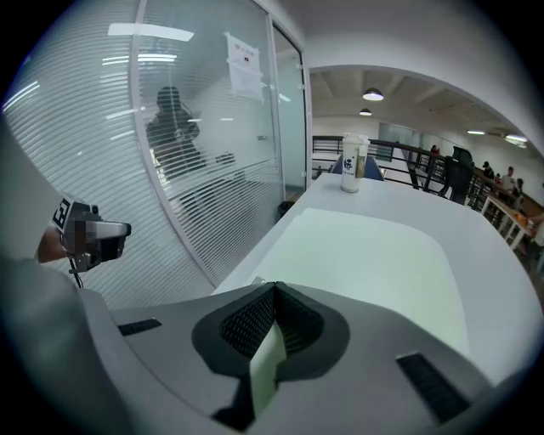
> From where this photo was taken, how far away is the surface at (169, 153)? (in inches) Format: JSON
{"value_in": 17.1}
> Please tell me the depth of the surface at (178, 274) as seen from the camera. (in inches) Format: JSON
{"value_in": 22.6}
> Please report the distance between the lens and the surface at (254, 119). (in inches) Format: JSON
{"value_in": 31.4}
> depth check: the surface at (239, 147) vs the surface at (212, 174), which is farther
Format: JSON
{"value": "surface at (239, 147)"}
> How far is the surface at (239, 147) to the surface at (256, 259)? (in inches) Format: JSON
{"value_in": 31.6}
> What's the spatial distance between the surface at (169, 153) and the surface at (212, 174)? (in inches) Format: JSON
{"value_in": 10.0}
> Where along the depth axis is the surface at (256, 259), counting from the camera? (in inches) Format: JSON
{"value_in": 8.0}
